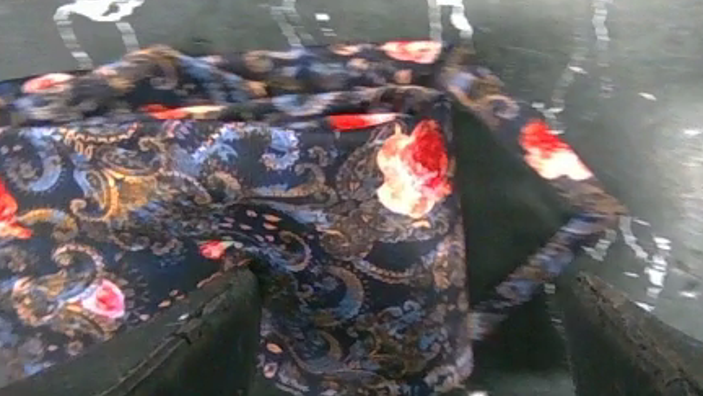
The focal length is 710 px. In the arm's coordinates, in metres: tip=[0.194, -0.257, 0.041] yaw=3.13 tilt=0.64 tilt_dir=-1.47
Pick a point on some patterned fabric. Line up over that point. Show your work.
Patterned fabric: pixel (148, 171)
Spot straight below the gripper: (410, 287)
Gap right in the image ≈ -0.042 m
Gap up in the image ≈ 0.030 m
Image right, in the arm's axes = (cos(yaw), sin(yaw)) = (cos(3.13), sin(3.13)) = (-1.000, 0.012)
Image up, in the arm's axes = (-sin(yaw), cos(yaw)) = (-0.012, -1.000)
Move = gap right × image right + gap up × image up = -0.042 × (-1.000, 0.012) + 0.030 × (-0.012, -1.000) = (0.042, -0.031) m
Goal = tip + move = (0.194, -0.257) + (0.042, -0.031) = (0.236, -0.288) m
Length of the move = √(0.042² + (-0.031)²) = 0.052 m
Lined up before moving (within 0.02 m)? 0.052 ≥ 0.02, so no
